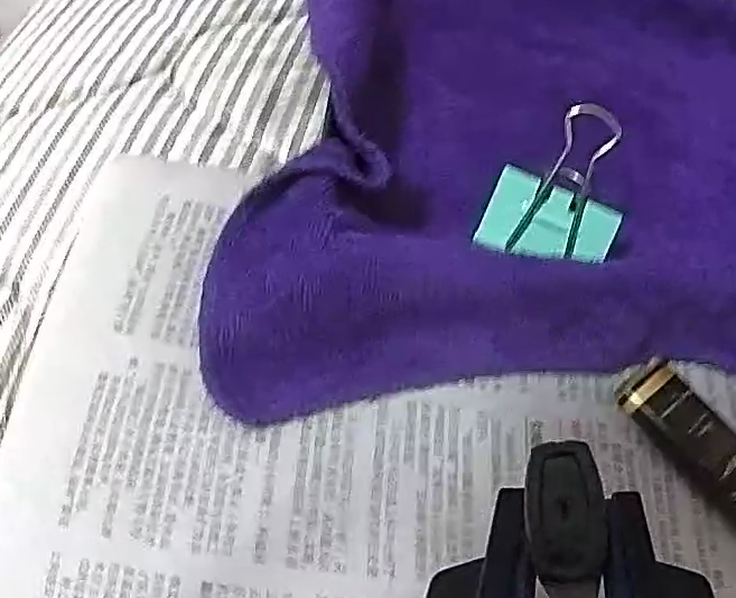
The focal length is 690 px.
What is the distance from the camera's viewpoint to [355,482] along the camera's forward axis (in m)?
0.173

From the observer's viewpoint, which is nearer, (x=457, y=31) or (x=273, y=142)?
(x=273, y=142)

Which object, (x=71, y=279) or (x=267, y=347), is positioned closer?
(x=267, y=347)

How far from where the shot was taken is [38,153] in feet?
0.780

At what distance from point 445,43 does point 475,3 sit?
3.2 cm

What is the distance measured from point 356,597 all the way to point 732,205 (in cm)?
20.7

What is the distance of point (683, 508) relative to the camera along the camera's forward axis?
0.173 m

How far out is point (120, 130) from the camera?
248 mm

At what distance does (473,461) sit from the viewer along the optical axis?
0.179m

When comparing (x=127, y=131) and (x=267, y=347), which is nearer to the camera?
(x=267, y=347)

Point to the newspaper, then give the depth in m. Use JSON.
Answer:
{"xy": [217, 512], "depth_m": 0.164}

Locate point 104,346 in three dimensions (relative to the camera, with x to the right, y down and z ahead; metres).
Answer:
(-0.077, 0.012, 0.189)

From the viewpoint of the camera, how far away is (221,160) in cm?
24.1

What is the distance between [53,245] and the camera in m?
0.212

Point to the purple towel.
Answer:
(633, 208)

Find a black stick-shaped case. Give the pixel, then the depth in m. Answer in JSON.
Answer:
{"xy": [564, 521], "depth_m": 0.104}

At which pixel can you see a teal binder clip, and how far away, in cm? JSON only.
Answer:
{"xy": [548, 221], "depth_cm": 20.9}

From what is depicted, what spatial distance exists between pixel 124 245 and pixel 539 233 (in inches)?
5.19

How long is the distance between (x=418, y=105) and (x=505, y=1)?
0.089 meters

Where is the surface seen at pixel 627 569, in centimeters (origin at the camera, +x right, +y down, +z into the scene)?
(3.5, 3.8, 8.6)

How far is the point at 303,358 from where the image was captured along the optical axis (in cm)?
17.7
